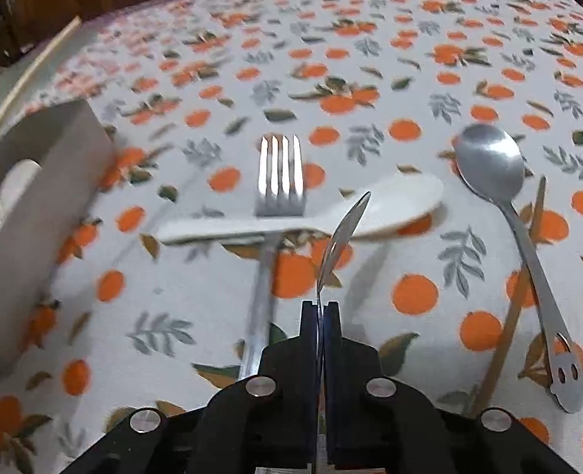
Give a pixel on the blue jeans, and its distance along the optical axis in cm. Blue jeans not visible
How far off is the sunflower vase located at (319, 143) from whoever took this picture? Not in the image
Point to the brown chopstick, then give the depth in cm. (515, 298), 14.5 centimeters
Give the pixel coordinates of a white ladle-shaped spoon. (370, 209)
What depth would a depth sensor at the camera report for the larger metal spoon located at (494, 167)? Approximately 17.7 centimeters
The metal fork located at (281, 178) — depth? Approximately 21.4 centimeters
